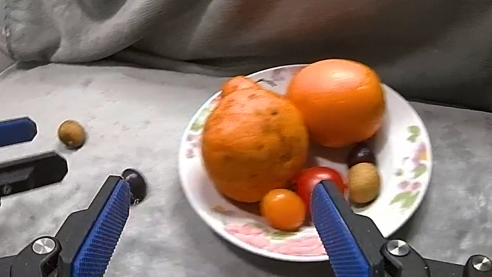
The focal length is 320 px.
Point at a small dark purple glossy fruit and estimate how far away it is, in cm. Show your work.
Pixel: (138, 179)
Endpoints: (129, 168), (141, 201)
Size in the image = √((141 - 129)² + (201 - 168)²) = 35 px
Actual size ≈ 2.7 cm
Distance = focal length · actual size / size in the image = 320 · 2.7 / 35 = 24.7 cm
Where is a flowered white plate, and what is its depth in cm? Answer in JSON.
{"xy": [399, 144], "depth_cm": 20.3}
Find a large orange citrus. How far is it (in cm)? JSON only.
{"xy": [339, 95], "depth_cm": 19.9}
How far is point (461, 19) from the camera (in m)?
0.199
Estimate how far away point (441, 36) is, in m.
0.218
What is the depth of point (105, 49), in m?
0.379
